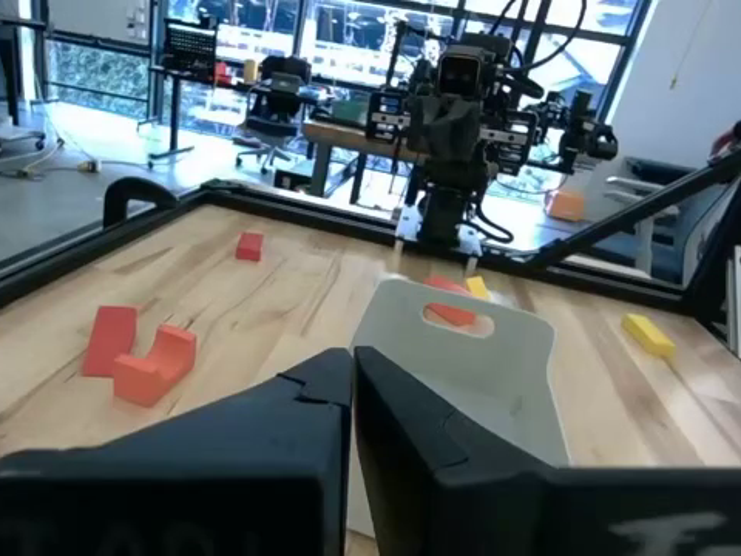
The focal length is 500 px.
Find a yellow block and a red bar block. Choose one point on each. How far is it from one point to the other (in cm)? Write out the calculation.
Yellow block: pixel (636, 325), depth ≈ 59.1 cm
Red bar block: pixel (147, 377), depth ≈ 33.7 cm
Difference in the image plane ≈ 50.2 cm
Depth difference = 59.1 - 33.7 = 25.4 cm
Distance = sqrt(difference in the image plane^2 + depth difference^2) = sqrt(50.2^2 + 25.4^2) = 56.3 cm
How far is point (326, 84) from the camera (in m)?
4.182
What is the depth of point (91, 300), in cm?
46.4
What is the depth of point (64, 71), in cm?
490.5
